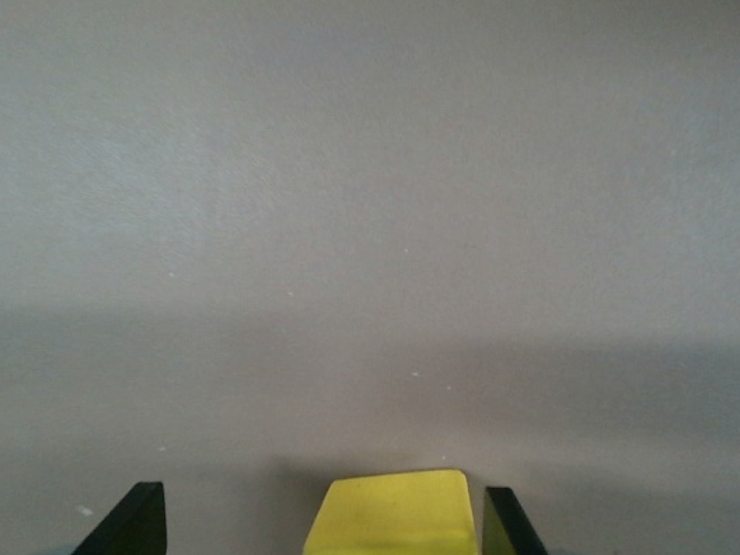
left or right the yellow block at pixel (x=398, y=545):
Right
